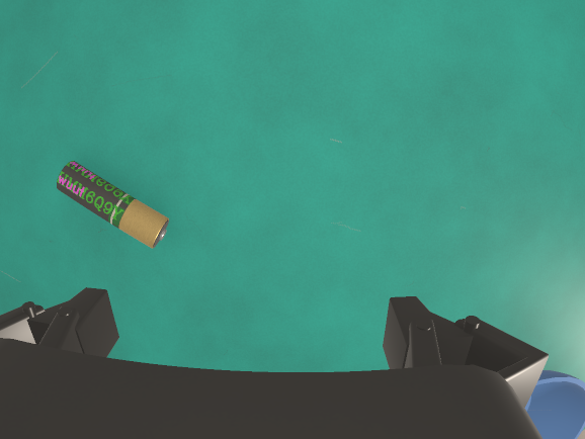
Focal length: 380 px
Along where the gripper points, the separation between its tips and the battery at 112,204 is 3.1 cm.
Along where the gripper points, the separation between its tips and pixel 5,65 is 4.6 cm.
Along where the gripper points, the separation between its tips and pixel 169,27 is 4.6 cm.
Along where the gripper points, the separation between its tips and pixel 102,86 is 4.6 cm.
